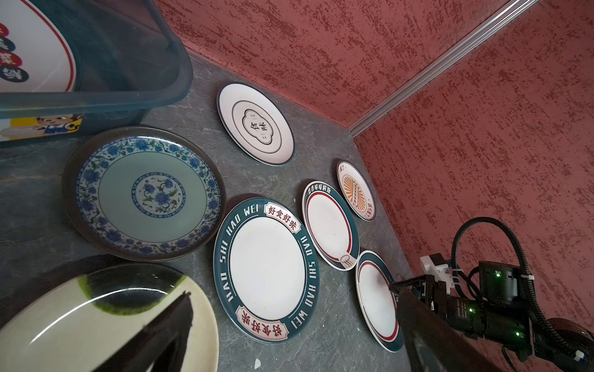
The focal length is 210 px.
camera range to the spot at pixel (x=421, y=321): 77 mm
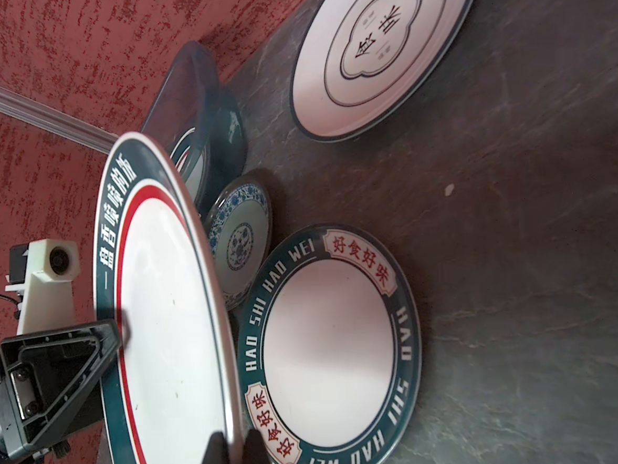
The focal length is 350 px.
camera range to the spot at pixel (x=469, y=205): 245 mm
